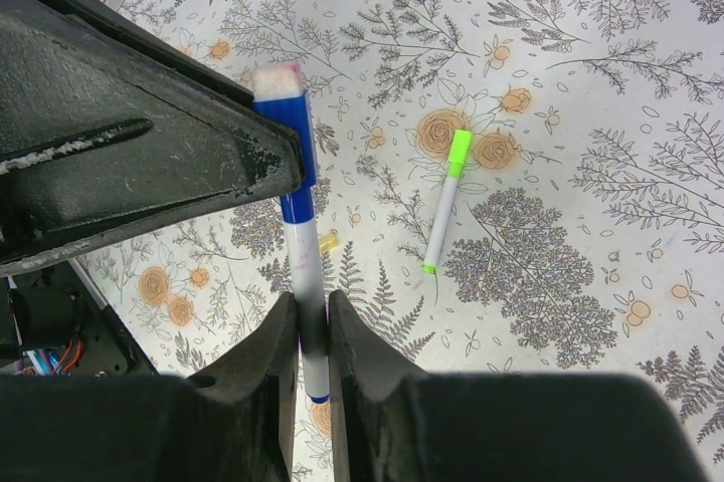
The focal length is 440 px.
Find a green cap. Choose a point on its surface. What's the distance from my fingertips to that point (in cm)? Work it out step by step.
Where the fingertips would meet: pixel (313, 299), depth ≈ 14.9 cm
Green cap: pixel (461, 141), depth ≈ 31.6 cm
Ahead = object depth - fingertip depth = 31.6 - 14.9 = 16.7 cm
Right of the fingertips ≈ 10.6 cm
Down from the fingertips ≈ -9.5 cm
Straight-line distance = √(ahead² + right² + down²) = √(16.7² + 10.6² + (-9.5)²) = 21.9 cm
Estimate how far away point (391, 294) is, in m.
0.34
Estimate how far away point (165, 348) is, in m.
0.42
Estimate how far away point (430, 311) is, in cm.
32.8
